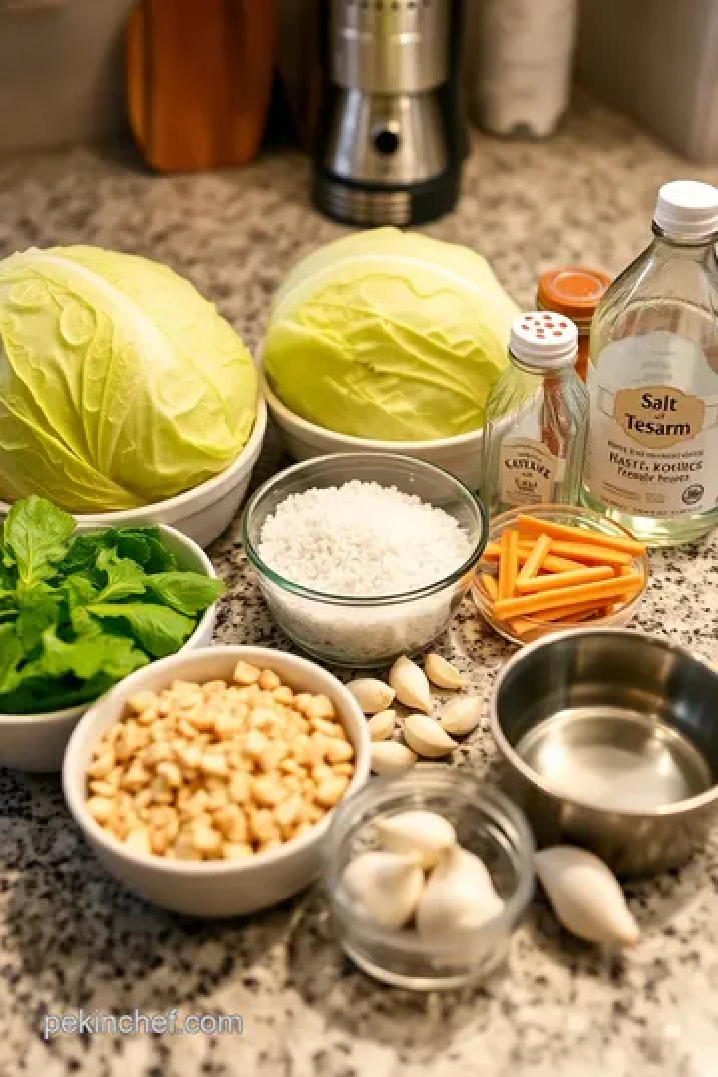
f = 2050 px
How long would a straight line from the glass bottle with white cap @ <535, 417> to the glass bowl of white powder @ <363, 553> be (millimetres)? Reply in plain English. Estimated: 129 mm.
What depth would a depth sensor at the camera report for the glass bottle with white cap @ <535, 417> (millimetres)? Reply in plain English. 1123 mm.
Based on this photo, what's the distance between the glass bowl of garlic clove @ <427, 878> and the point at <308, 371> (millimetres)? Reply in plain English. Looks like 344 mm.
Measure how much further back the glass bowl of white powder @ <363, 553> is relative to the white ceramic bowl @ <210, 874>. Use millimetres. Reply in plain English. That's about 164 mm.
Tell me: the point at <44, 180> or the glass bowl of garlic clove @ <427, 878>, which is nearer the camera? Reply in plain English. The glass bowl of garlic clove @ <427, 878>, by the look of it.
